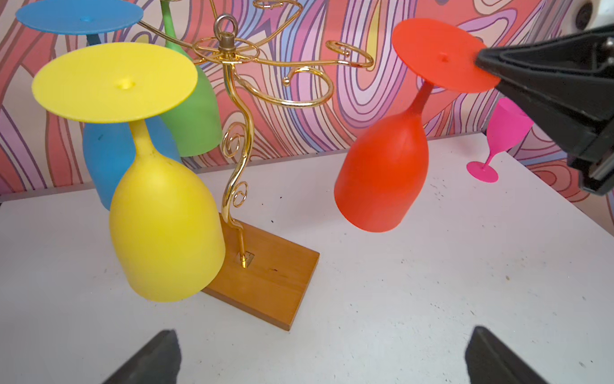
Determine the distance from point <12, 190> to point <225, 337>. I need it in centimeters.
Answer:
49.1 centimetres
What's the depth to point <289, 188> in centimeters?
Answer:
62.6 centimetres
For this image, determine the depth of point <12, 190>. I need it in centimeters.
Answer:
56.9 centimetres
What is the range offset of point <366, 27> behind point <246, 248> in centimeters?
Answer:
11.5 centimetres
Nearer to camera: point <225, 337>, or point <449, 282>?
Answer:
point <225, 337>
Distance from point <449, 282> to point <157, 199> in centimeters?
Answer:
46.8 centimetres
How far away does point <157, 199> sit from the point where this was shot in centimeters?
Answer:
20.8 centimetres
